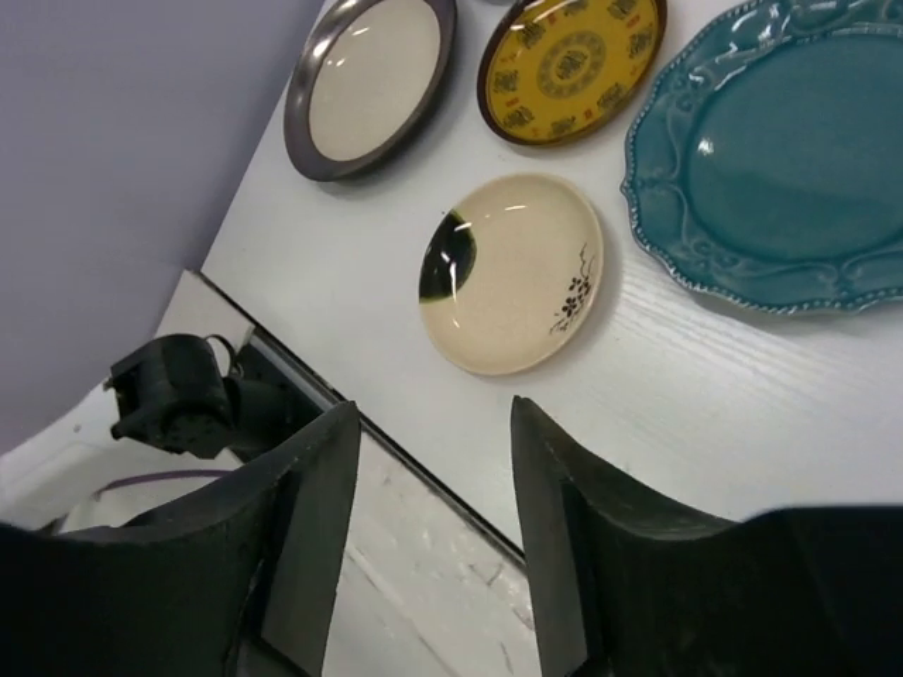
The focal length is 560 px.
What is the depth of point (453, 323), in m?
0.433
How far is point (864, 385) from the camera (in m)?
0.275
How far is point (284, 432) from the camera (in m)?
0.500
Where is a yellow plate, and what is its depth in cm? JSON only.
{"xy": [566, 64], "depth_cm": 42.2}
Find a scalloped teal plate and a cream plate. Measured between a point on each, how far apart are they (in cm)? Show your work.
Scalloped teal plate: pixel (764, 184), depth ≈ 31.8 cm
Cream plate: pixel (512, 261), depth ≈ 41.4 cm
Gap across the image ≈ 13.9 cm
Depth gap = 41.4 - 31.8 = 9.6 cm
Distance = sqrt(gap across the image^2 + depth gap^2) = sqrt(13.9^2 + 9.6^2) = 16.9 cm
